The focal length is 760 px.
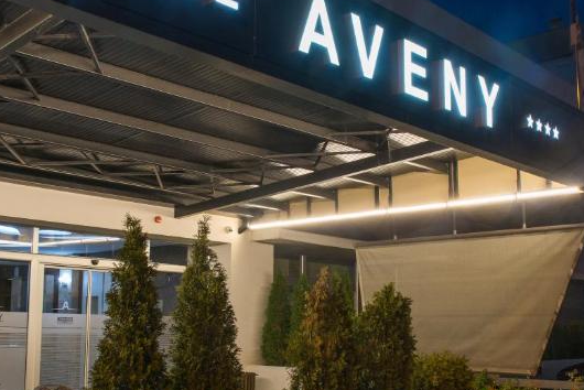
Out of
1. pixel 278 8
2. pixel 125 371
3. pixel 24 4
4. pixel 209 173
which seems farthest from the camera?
pixel 209 173

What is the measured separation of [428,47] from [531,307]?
544 centimetres

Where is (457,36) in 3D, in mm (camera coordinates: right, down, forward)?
(2300, -2194, 10897)

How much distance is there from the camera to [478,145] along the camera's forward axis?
7990mm

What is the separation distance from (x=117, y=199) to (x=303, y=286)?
3.76 meters

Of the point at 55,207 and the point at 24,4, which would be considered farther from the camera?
the point at 55,207

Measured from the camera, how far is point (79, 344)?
11454 mm

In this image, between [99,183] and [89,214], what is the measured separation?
1.59ft

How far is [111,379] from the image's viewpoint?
3754mm

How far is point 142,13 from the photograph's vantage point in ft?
16.4

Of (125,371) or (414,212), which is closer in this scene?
(125,371)

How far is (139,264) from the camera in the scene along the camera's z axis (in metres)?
3.92

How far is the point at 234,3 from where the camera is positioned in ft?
18.4

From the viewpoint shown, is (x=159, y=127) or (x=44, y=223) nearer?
(x=159, y=127)

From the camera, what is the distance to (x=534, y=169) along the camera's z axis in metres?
8.99

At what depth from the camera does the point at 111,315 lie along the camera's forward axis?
12.7 feet

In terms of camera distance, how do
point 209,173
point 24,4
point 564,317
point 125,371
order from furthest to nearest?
point 564,317 > point 209,173 > point 24,4 > point 125,371

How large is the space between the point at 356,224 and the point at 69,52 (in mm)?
8800

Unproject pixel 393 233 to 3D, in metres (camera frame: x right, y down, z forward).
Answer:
(1.76, 0.67, 13.33)

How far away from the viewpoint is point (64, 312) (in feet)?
37.3

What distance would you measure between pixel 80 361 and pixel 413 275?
554 centimetres

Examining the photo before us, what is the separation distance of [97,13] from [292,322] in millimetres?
9194

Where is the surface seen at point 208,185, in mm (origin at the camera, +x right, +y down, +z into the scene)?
(-1230, -134, 11186)
